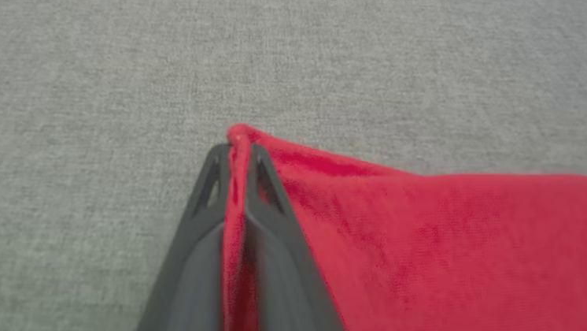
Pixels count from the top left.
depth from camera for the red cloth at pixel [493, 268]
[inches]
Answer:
4.1
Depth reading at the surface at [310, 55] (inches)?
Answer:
5.8
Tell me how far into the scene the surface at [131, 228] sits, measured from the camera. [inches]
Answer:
4.0
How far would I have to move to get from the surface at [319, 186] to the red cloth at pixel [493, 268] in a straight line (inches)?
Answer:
1.8
